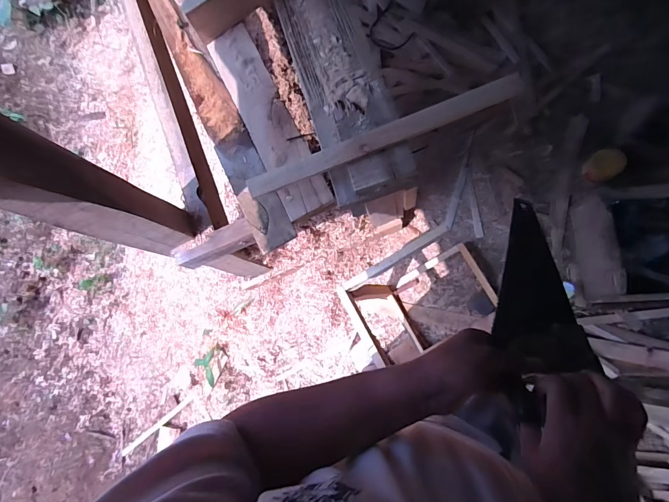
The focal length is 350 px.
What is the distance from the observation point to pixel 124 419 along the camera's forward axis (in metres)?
1.756

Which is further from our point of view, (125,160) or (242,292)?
(125,160)

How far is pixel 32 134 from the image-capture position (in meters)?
0.401

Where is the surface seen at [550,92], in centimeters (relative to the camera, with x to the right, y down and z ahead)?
(77.7, -56.9, 127.9)

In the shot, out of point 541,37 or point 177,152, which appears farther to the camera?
point 541,37

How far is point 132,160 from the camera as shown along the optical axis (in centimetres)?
207.5

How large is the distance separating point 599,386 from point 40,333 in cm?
241.9

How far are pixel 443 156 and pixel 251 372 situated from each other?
3.932 ft

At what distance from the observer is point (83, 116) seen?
2180 mm

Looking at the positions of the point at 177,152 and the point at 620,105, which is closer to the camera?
the point at 177,152

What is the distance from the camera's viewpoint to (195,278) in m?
1.435

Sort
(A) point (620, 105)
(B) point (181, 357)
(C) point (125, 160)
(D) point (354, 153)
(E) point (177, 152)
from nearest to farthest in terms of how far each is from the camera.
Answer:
(D) point (354, 153), (E) point (177, 152), (A) point (620, 105), (B) point (181, 357), (C) point (125, 160)

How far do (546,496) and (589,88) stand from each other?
1.419m

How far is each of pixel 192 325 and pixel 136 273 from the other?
1.952 ft

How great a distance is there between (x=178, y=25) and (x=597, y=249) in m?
1.262

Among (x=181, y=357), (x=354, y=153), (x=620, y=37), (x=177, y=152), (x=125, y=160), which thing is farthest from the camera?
(x=125, y=160)

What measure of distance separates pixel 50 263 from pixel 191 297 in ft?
3.374

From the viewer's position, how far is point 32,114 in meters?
2.117

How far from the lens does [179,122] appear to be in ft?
2.558

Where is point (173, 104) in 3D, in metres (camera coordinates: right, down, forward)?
(-0.353, -0.322, 0.779)

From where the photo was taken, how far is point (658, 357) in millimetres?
1128

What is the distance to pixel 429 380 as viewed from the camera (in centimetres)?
37.4

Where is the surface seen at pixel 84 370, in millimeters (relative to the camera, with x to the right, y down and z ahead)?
(-1304, 623, 1850)
